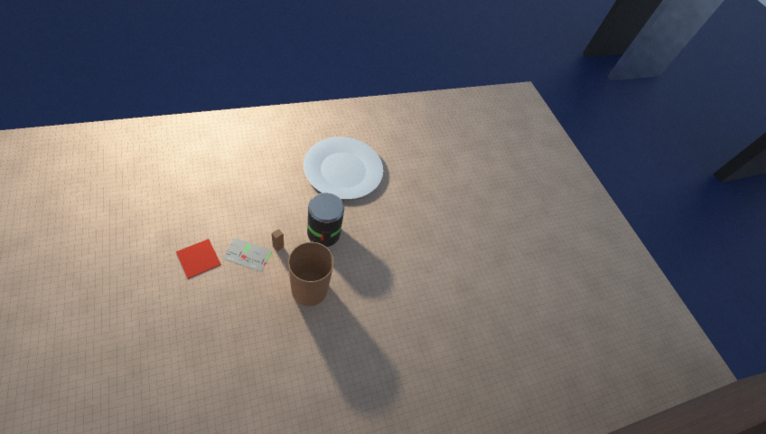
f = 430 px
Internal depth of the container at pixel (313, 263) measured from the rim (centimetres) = 11.9 centimeters
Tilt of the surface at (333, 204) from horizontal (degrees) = 0°
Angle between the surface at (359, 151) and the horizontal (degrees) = 18°
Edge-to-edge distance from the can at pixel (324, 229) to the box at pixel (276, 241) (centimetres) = 5.6 centimeters
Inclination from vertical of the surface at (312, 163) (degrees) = 74°
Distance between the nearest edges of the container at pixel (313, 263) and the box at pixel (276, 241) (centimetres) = 7.2 centimeters
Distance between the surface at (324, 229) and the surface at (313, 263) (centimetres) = 7.3 centimeters
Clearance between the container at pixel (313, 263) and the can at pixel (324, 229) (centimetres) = 6.0 centimeters
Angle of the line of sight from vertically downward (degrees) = 34°
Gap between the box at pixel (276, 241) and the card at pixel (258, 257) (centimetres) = 0.7 centimeters
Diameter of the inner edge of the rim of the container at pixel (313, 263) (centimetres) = 7.9 centimeters
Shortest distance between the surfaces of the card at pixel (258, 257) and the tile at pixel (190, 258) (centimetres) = 0.9 centimeters
